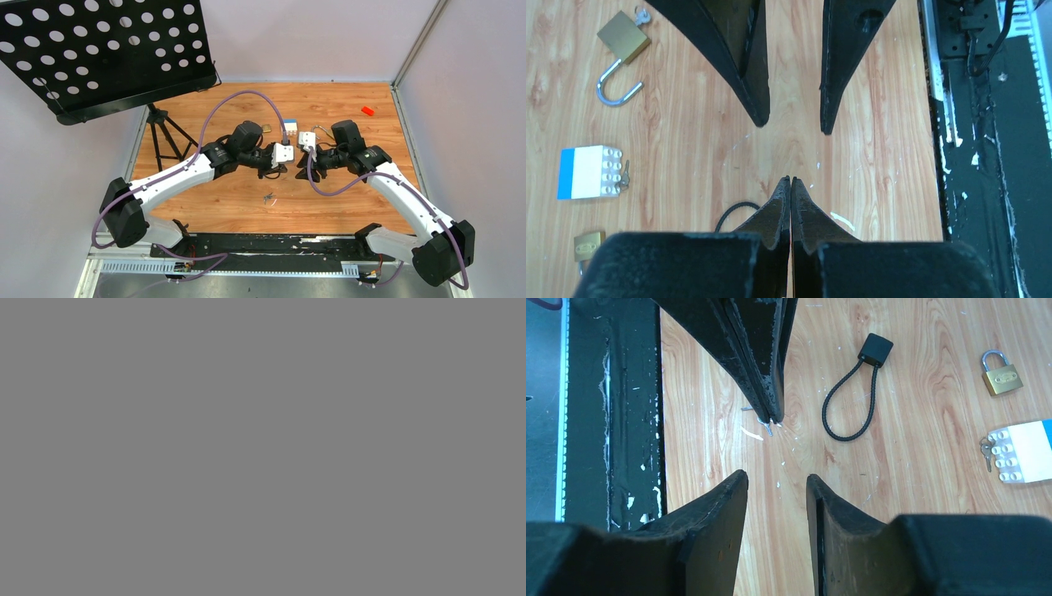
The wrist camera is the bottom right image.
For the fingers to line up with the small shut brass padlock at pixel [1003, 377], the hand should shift 27 cm right.
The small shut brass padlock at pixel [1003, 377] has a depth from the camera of 33 cm.
